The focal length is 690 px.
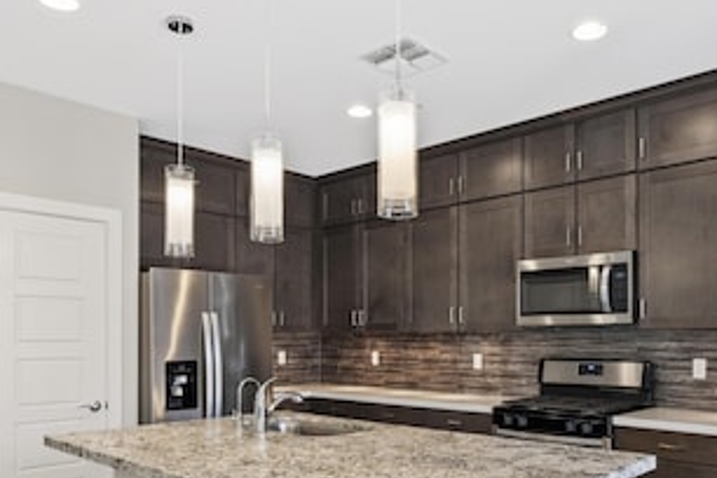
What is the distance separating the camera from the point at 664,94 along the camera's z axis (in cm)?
360

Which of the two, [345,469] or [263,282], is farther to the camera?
[263,282]

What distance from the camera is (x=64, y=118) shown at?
159 inches

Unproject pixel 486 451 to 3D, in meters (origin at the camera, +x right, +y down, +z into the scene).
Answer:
(0.44, 0.73, 2.25)

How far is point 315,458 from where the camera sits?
2180 mm

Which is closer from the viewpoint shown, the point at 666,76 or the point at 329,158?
the point at 666,76

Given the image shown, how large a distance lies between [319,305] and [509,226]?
1887 millimetres

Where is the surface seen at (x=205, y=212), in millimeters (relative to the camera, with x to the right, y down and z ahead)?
(-1027, -155, 4862)

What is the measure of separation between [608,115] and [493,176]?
823 millimetres

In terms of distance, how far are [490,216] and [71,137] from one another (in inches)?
97.7

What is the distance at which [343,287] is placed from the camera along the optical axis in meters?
5.35

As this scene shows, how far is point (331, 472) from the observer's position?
6.44 ft

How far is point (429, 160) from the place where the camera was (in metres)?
4.82

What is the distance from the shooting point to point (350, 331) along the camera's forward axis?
528 centimetres

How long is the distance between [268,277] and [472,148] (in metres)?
1.78

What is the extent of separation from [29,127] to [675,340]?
3690mm

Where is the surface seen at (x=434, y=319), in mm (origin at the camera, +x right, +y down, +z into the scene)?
(532, 566, 4655)

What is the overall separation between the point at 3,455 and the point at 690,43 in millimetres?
3896

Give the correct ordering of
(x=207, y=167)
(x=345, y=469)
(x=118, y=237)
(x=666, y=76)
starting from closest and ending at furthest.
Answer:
(x=345, y=469)
(x=666, y=76)
(x=118, y=237)
(x=207, y=167)

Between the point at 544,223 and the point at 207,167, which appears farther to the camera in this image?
the point at 207,167

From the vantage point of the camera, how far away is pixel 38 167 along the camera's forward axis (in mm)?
3921

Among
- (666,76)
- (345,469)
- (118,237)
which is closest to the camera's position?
(345,469)

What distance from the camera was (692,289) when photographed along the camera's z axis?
11.1ft
